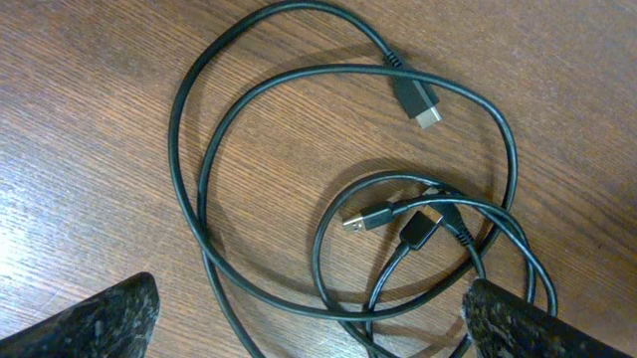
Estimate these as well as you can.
Input: How much distance lies between pixel (520, 108) and pixel (183, 118), point to point in millimetres? Tell me briefly.
Output: Approximately 225 millimeters.
Input: Please compute the straight-line distance between pixel (571, 344) and pixel (482, 338). Report lengths in millimetres. Tell me briefly.
Output: Close to 31 millimeters.
Input: In this picture, how far from the camera is pixel (247, 203) in millimetres? Tell me briefly.
Output: Maybe 195 millimeters.
Input: In the actual world, pixel (247, 203) is how far from pixel (593, 128) in millimetres? Tell me briefly.
Output: About 256 millimeters apart.
